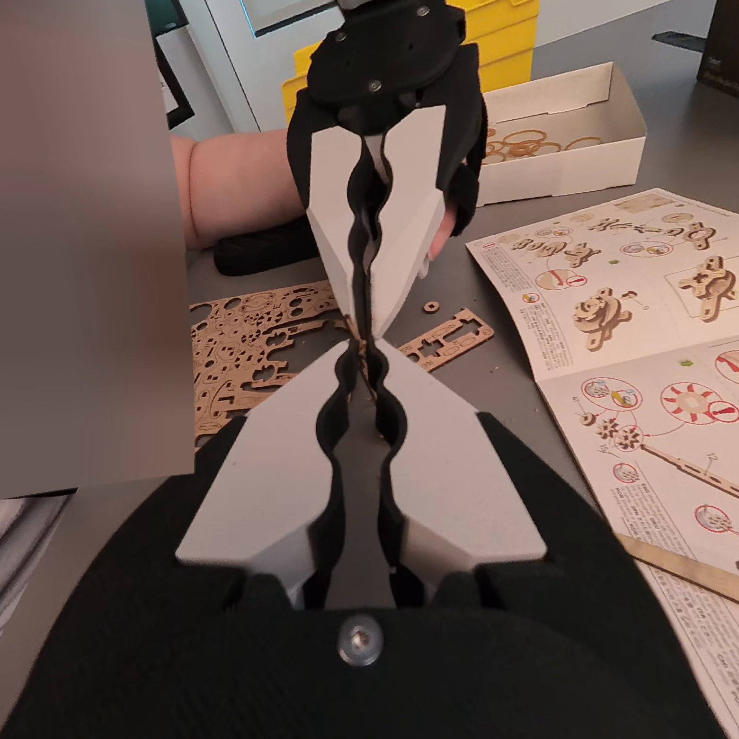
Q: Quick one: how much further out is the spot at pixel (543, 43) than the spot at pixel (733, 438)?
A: 213.2 centimeters
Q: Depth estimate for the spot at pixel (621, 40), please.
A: 50.7 centimeters
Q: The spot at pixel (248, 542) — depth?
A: 6.6 centimeters
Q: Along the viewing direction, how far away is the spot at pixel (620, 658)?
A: 5.2 centimeters
